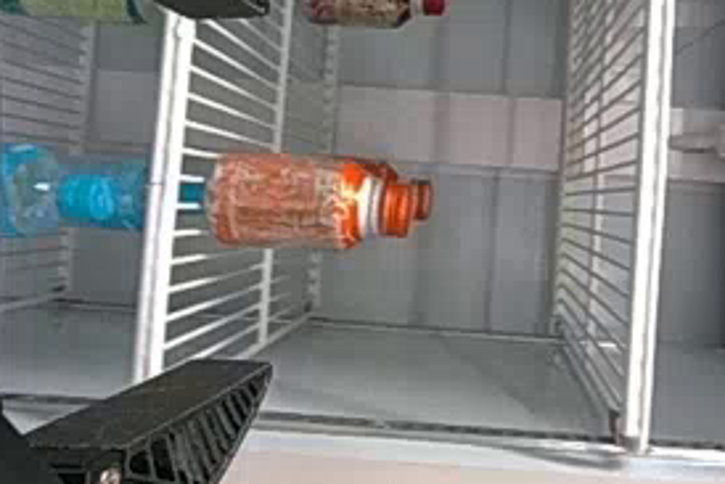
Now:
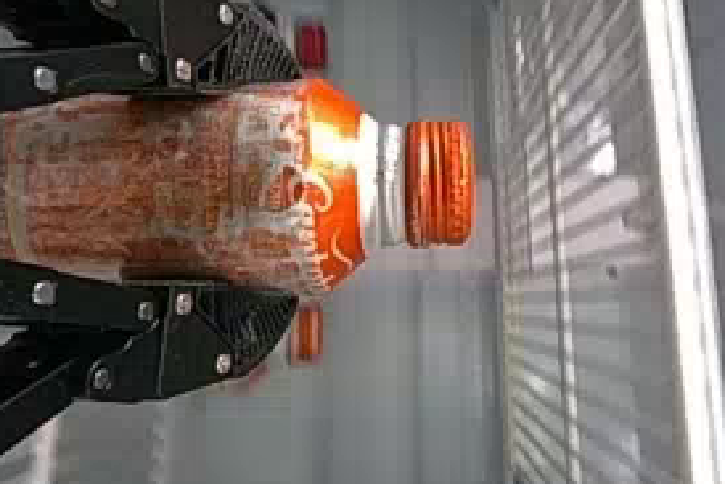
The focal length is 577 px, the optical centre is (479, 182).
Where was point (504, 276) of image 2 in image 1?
[563, 177]
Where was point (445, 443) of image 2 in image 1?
[509, 292]
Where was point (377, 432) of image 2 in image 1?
[460, 278]
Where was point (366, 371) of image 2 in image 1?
[455, 235]
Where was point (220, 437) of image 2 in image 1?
[352, 268]
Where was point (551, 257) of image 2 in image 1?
[594, 164]
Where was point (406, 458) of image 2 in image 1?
[479, 299]
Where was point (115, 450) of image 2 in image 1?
[290, 265]
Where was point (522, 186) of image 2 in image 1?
[583, 108]
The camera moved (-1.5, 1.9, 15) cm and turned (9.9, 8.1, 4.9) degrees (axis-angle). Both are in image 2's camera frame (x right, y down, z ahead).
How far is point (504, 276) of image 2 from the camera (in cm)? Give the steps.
Same point in image 1: (563, 177)
Lens distortion: small
With the camera's turn undone = (563, 177) rotated by (-9.9, -8.1, -4.9) degrees = (485, 273)
Shift in x = 485 - 504 = -19 px
Pixels from centre = 485 - 479 = 6 px
Depth = (focal length * move right - pixels from centre * move ahead) / shift = (577 * (-1.5) - 6 * 15) / (-19) = (-865.5 - 90) / (-19) = -955.5 / (-19) = 50.3 cm
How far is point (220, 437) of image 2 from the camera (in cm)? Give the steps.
Same point in image 1: (352, 268)
Lens distortion: small
With the camera's turn undone = (352, 268) rotated by (-9.9, -8.1, -4.9) degrees = (268, 395)
Shift in x = 268 - 220 = 48 px
Pixels from centre = 268 - 479 = -211 px
Depth = (focal length * move right - pixels from centre * move ahead) / shift = (577 * (-1.5) - (-211) * 15) / 48 = (-865.5 - (-3165)) / 48 = 2299.5 / 48 = 47.9 cm
